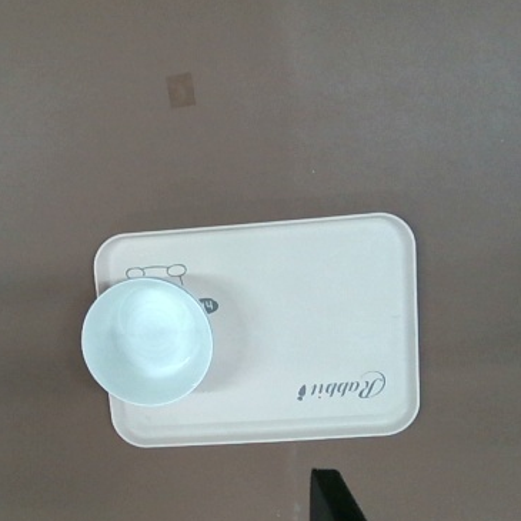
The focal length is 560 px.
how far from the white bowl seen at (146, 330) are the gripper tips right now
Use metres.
0.378m.
